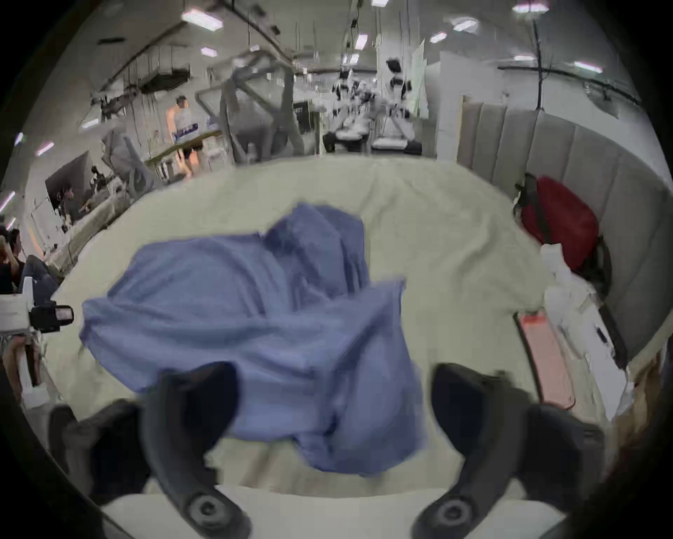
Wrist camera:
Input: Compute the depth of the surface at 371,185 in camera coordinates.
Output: 0.517 m, roughly.
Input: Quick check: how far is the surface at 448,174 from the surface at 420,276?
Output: They're about 0.619 m apart.
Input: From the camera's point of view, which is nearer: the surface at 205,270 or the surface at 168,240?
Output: the surface at 205,270
